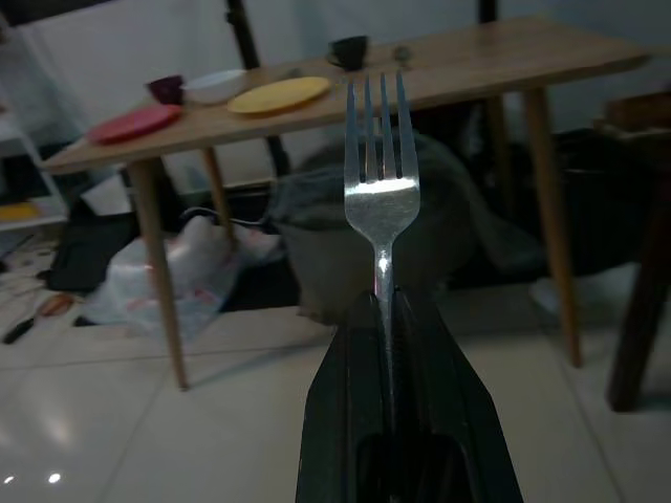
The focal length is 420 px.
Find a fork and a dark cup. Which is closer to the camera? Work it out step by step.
Fork: at (382, 177), depth ≈ 12.5 cm
Dark cup: at (350, 51), depth ≈ 92.1 cm
Compare the depths: 12.5 < 92.1
Answer: fork
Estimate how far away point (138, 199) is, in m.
0.914
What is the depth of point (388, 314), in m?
0.092
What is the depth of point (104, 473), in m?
0.961
